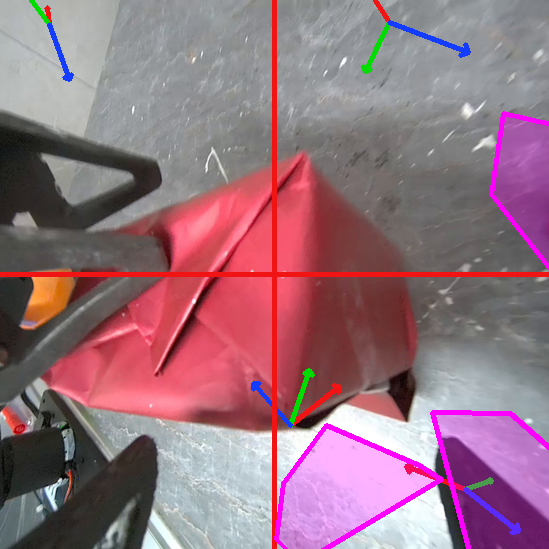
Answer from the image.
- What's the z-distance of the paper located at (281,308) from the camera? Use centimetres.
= 8.3
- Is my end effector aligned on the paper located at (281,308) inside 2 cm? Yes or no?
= no
